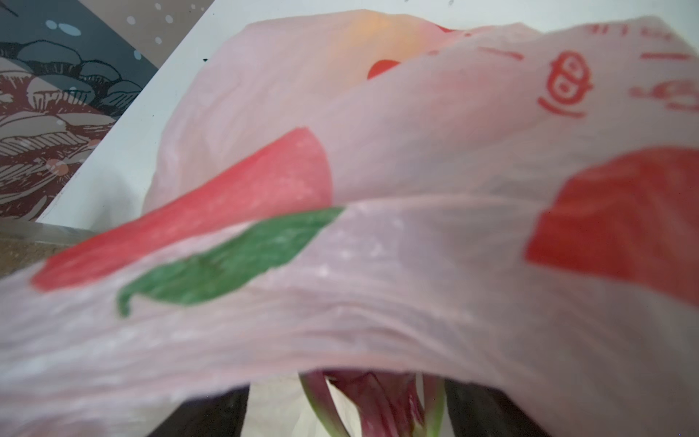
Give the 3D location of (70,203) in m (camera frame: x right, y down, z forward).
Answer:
(-0.302, -0.011, 0.265)

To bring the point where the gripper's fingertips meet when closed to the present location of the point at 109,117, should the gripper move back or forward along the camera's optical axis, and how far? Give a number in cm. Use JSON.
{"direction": "forward", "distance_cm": 23.4}

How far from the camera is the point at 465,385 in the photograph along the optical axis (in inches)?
3.07

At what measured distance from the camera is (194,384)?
12.0 cm

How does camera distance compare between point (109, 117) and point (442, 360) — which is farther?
point (109, 117)

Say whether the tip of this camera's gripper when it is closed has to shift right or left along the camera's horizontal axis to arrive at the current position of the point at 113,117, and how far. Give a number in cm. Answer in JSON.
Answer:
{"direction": "left", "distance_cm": 31.7}

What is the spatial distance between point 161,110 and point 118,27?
0.12 m

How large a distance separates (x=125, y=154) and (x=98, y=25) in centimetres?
14.7

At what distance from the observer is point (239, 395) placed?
83 mm

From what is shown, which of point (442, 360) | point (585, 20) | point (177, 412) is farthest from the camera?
point (585, 20)

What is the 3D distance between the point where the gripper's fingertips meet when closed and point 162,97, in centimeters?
32.0

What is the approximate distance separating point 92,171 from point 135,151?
5.8 cm

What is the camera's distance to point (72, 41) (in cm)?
26.8

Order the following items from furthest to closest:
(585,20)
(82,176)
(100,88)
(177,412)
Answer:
(100,88)
(82,176)
(585,20)
(177,412)

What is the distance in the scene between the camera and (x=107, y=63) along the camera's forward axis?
29.9 cm

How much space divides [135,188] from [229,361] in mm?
226

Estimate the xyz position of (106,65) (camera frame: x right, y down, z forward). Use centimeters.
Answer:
(-29.6, -17.1, 29.9)

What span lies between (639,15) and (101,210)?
49.8 cm

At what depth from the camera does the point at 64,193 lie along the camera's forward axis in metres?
0.27

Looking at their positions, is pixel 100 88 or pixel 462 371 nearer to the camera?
pixel 462 371

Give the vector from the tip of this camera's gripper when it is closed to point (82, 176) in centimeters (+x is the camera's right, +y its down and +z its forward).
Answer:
(-29.3, -9.0, 17.6)

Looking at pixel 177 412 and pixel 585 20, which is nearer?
pixel 177 412

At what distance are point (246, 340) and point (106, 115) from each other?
384 millimetres

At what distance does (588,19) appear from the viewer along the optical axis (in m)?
0.19

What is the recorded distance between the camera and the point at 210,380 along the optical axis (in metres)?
0.12

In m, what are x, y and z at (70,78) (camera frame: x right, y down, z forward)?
(-0.321, -0.147, 0.282)

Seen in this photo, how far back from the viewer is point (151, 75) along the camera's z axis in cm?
33.8
